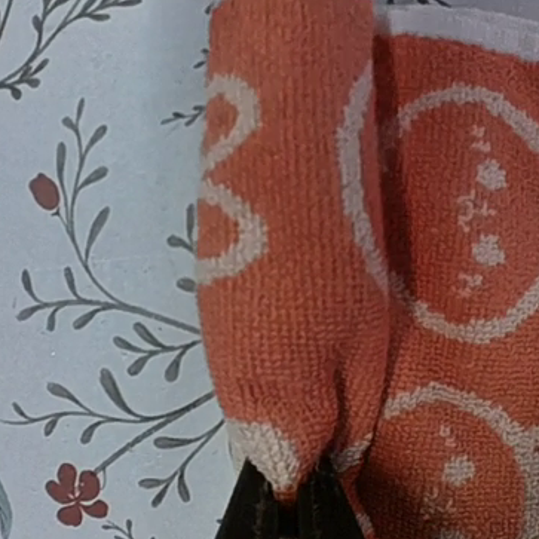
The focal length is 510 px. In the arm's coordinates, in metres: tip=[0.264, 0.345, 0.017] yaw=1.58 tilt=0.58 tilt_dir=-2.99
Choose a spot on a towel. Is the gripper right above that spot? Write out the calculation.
Towel: pixel (477, 223)
Going straight down, the gripper lands at: (289, 471)
Offset right in the picture ≈ 0.037 m
Offset up in the picture ≈ 0.049 m
Picture right, in the arm's axes = (cos(yaw), sin(yaw)) = (cos(1.58), sin(1.58)) = (-0.009, 1.000)
Picture up, in the arm's axes = (-sin(yaw), cos(yaw)) = (-1.000, -0.009)
Move = offset right × picture right + offset up × picture up = 0.037 × (-0.009, 1.000) + 0.049 × (-1.000, -0.009) = (-0.049, 0.037) m
Target = tip + move = (0.264, 0.345) + (-0.049, 0.037) = (0.215, 0.382) m
Distance to move = √((-0.049)² + 0.037²) = 0.061 m
Lined up (within 0.02 m)? 0.061 ≥ 0.02, so no
